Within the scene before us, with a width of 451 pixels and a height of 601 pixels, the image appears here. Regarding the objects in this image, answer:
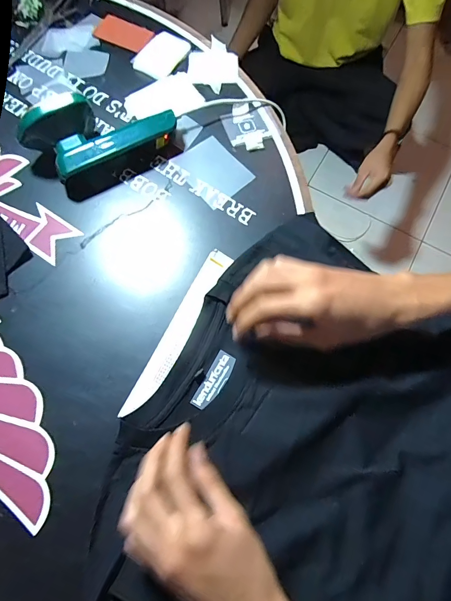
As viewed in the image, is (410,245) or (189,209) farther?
(410,245)

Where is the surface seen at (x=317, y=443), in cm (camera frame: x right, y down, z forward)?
(9.4, 14.5, 35.1)

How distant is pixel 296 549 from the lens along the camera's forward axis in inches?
12.79

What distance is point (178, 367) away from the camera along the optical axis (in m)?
0.375

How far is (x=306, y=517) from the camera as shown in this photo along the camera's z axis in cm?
33.5

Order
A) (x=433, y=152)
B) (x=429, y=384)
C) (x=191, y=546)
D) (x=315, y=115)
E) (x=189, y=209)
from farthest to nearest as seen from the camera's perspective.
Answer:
(x=433, y=152)
(x=315, y=115)
(x=189, y=209)
(x=429, y=384)
(x=191, y=546)

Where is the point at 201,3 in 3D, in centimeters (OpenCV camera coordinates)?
(-9.5, -115.8, 134.6)

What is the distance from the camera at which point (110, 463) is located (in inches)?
13.86

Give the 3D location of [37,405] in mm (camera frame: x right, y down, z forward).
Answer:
(-202, 112, 370)

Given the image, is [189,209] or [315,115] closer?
[189,209]

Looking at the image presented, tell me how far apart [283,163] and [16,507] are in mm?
505

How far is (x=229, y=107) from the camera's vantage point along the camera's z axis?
497mm

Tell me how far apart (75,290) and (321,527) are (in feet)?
1.195

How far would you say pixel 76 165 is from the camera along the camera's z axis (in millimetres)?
420

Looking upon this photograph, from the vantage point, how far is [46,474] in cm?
35.0

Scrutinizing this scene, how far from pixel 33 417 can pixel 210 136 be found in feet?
1.362

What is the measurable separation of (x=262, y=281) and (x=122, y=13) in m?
0.564

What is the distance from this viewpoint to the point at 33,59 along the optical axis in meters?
0.524

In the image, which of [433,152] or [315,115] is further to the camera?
[433,152]

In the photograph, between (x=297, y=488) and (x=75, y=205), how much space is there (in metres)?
0.420

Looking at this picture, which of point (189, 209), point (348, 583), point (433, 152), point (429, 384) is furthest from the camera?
point (433, 152)

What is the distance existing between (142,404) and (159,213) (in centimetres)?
23.3

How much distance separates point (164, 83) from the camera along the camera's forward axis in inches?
19.81
